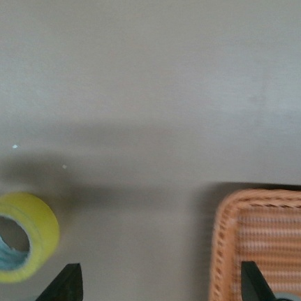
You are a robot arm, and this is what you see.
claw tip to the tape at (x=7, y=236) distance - 12.1 inches.
